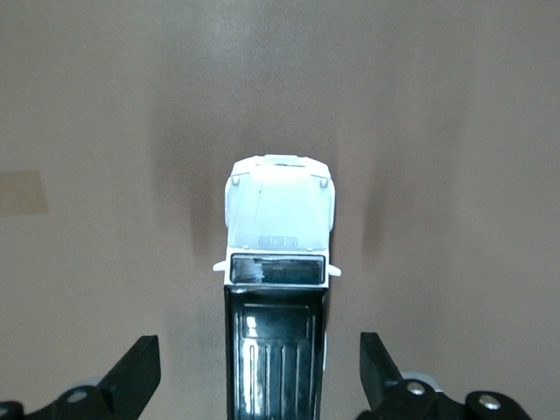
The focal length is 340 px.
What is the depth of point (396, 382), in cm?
11.3
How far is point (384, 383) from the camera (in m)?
0.113
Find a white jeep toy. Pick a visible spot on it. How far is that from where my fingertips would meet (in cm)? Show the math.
Where the fingertips would meet: at (261, 342), depth ≈ 16.4 cm
White jeep toy: at (278, 289), depth ≈ 13.9 cm
Ahead = object depth − fingertip depth = 13.9 − 16.4 = -2.5 cm
Right of the fingertips ≈ 0.9 cm
Down from the fingertips ≈ -3.1 cm
Total distance = √(ahead² + right² + down²) = √((-2.5)² + 0.9² + (-3.1)²) = 4.1 cm
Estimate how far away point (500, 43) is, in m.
0.161
